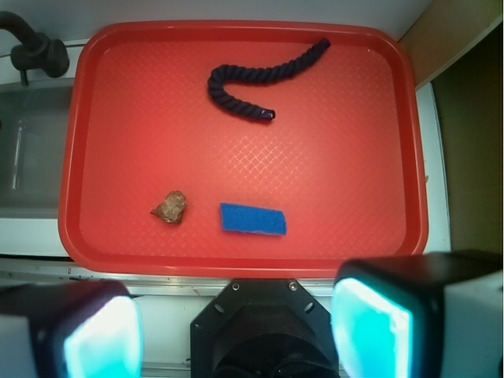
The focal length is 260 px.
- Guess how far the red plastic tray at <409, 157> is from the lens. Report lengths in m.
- about 0.296 m
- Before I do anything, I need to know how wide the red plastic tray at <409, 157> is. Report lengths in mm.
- about 407 mm
